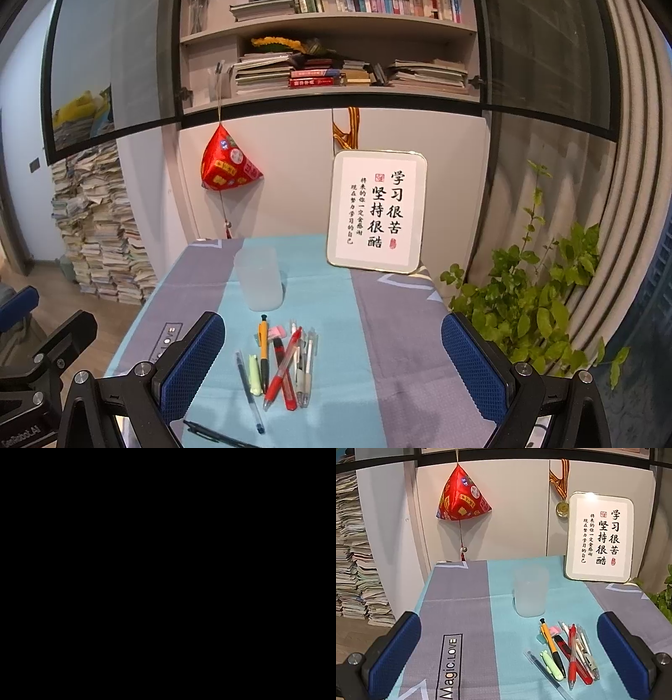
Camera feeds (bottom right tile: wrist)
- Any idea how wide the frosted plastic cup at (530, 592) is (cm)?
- 7.0 centimetres
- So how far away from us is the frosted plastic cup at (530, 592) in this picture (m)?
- 0.405 metres
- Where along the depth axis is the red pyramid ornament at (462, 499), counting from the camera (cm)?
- 64.9 centimetres
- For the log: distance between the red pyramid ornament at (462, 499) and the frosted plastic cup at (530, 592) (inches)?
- 15.7 inches
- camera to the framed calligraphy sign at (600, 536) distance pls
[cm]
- 53.9 centimetres
